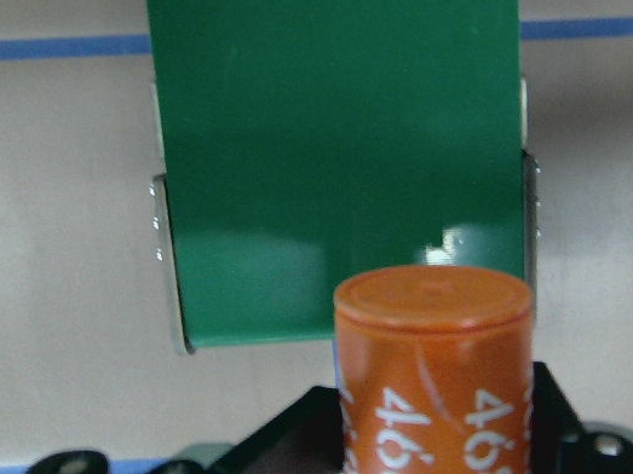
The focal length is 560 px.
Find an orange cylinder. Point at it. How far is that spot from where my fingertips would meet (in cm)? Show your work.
Where the fingertips would meet: at (427, 386), depth ~ 16.0 cm
Orange cylinder: at (433, 340), depth ~ 12.0 cm
Ahead = object depth - fingertip depth = 12.0 - 16.0 = -4.0 cm
Right of the fingertips ~ -0.2 cm
Down from the fingertips ~ -2.5 cm
Straight-line distance = sqrt(ahead**2 + right**2 + down**2) = sqrt((-4.0)**2 + (-0.2)**2 + (-2.5)**2) = 4.7 cm
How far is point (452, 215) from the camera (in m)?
0.228
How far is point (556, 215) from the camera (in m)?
0.312
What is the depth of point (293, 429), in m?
0.116
